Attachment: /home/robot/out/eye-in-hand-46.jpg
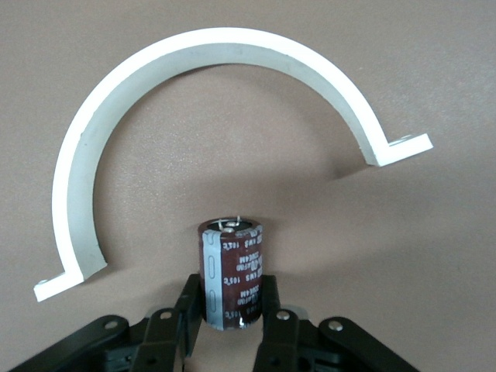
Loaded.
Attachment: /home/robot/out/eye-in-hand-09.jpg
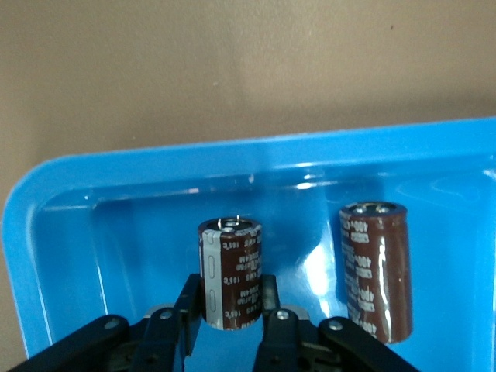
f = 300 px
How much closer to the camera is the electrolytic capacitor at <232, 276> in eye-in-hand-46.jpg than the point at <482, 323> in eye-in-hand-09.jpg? 37 mm.
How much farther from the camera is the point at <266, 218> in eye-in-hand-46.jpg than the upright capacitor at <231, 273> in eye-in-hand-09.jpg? 36 mm.
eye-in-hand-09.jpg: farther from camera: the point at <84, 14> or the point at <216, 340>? The point at <216, 340>.
